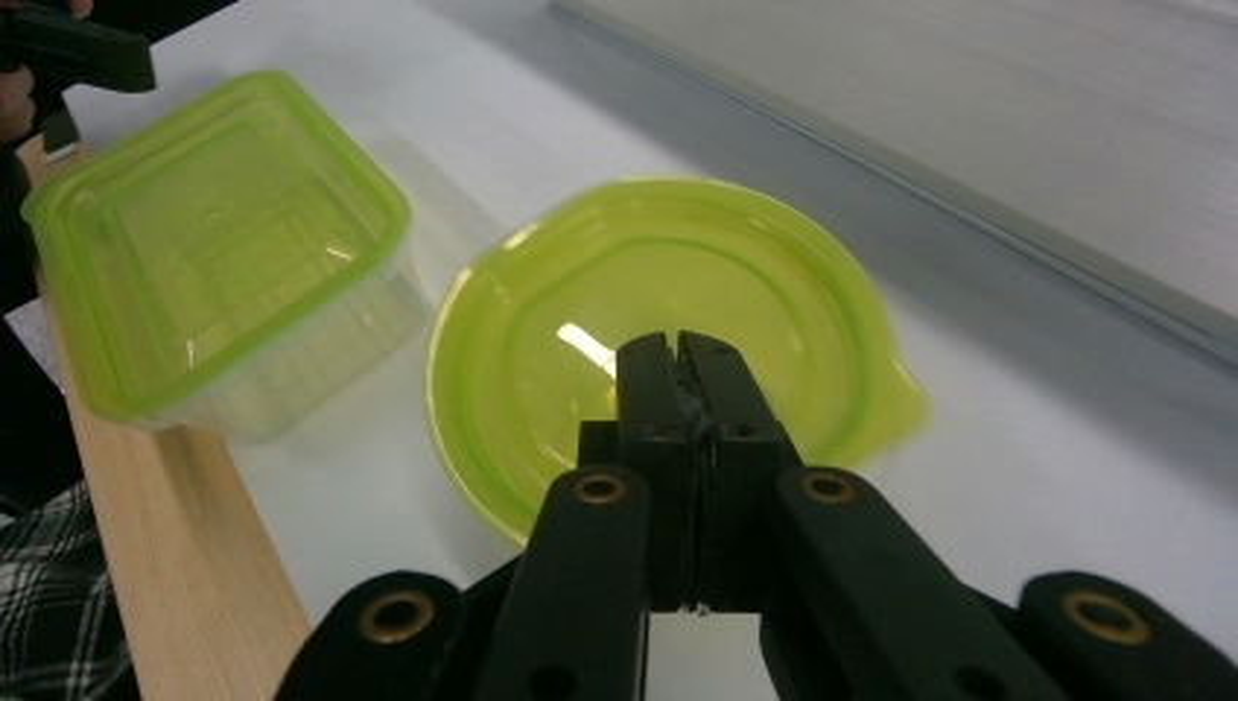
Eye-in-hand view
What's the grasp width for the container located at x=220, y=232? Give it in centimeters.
11.5 cm
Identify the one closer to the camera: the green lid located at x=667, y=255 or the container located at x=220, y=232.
the green lid
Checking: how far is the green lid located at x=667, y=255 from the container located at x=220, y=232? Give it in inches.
9.0 in
